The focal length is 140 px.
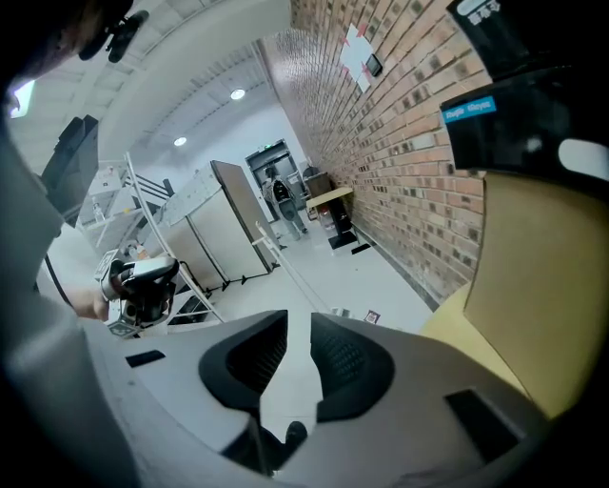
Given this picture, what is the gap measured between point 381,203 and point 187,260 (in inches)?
119.61

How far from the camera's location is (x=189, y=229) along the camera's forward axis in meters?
1.985

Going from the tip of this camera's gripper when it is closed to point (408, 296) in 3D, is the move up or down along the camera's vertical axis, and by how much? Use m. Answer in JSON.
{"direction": "down", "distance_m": 0.352}

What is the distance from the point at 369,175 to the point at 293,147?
5.483 meters

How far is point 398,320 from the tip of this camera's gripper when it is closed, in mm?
1037

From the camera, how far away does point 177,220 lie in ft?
6.345

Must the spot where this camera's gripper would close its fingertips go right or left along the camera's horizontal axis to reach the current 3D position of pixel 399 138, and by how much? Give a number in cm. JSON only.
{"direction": "right", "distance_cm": 49.4}

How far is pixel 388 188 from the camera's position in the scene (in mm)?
850

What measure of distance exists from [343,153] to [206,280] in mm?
2960

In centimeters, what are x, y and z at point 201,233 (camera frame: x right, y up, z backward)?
(-156.5, 14.4, -202.0)

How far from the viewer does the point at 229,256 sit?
6.967 ft

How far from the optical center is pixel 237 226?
1.874 meters

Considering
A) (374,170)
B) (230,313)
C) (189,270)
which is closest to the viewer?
(374,170)

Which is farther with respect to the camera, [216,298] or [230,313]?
[216,298]

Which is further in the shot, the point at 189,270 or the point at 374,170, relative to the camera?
the point at 189,270

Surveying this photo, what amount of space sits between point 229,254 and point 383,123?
2.327 metres

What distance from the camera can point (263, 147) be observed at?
5.321m

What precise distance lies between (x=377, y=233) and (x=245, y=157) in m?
6.270

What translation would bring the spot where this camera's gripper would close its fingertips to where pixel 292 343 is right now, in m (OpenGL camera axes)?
(-0.048, -0.708, -0.841)

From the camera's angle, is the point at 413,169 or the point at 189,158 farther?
the point at 189,158

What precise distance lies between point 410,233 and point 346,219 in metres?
1.626

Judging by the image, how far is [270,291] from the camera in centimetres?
171.1

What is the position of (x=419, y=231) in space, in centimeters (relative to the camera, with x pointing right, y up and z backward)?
(68.8, 6.4, -68.9)

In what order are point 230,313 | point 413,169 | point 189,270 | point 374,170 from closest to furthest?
1. point 413,169
2. point 374,170
3. point 230,313
4. point 189,270

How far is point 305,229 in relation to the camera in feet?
10.492

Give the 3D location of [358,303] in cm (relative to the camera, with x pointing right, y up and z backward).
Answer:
(46.4, -48.9, -104.8)

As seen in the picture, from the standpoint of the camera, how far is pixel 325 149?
6.486 ft
